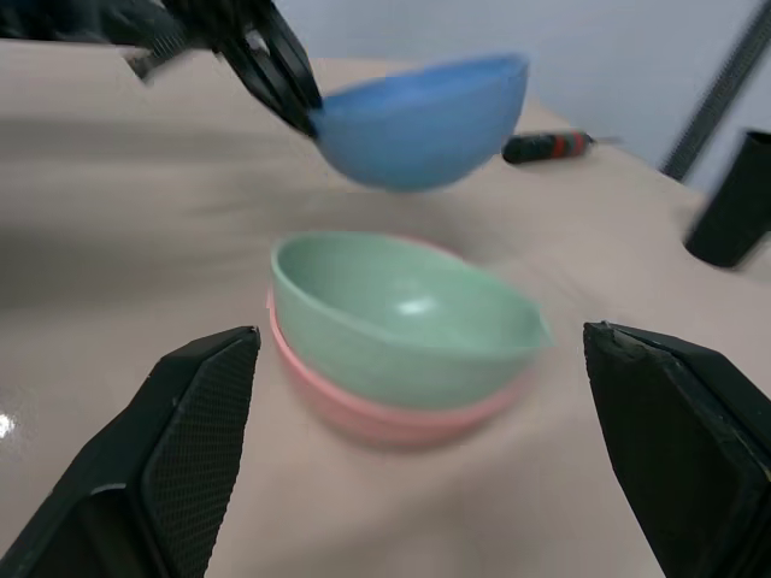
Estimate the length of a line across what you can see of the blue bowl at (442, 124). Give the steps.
Physical size ≈ 12.6 cm
Edge pixels: (321, 152), (522, 107)
Size in pixels = sqrt((522 - 321)^2 + (152 - 107)^2) = 206 px
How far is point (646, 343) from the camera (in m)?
0.08
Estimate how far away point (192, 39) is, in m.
0.29
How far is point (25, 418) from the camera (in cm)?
21.8
